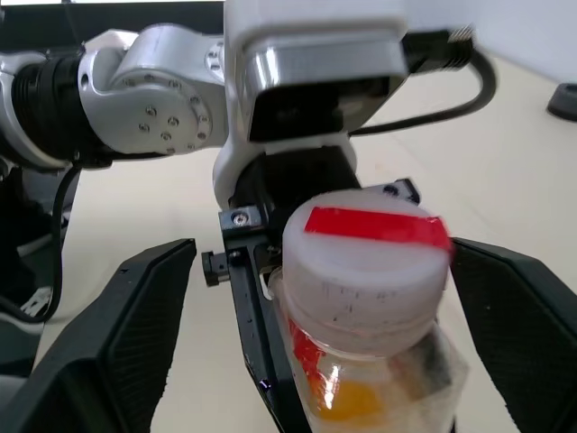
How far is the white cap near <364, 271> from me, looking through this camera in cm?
8.0cm
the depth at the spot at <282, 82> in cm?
8.0cm
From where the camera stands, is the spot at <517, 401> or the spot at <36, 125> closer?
The spot at <517, 401>
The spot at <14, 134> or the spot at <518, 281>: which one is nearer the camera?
The spot at <518, 281>
